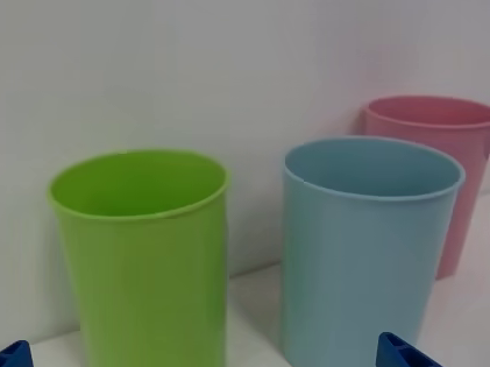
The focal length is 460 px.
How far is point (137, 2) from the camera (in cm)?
46.0
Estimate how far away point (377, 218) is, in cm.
37.6
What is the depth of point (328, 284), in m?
0.423
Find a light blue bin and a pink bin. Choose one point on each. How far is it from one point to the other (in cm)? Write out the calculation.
Light blue bin: at (362, 238), depth ≈ 38.8 cm
Pink bin: at (466, 132), depth ≈ 52.9 cm
Offset in the image plane ≈ 20.6 cm
Depth offset = 52.9 - 38.8 = 14.1 cm
Distance = √(offset in the image plane² + depth offset²) = √(20.6² + 14.1²) = 25.0 cm
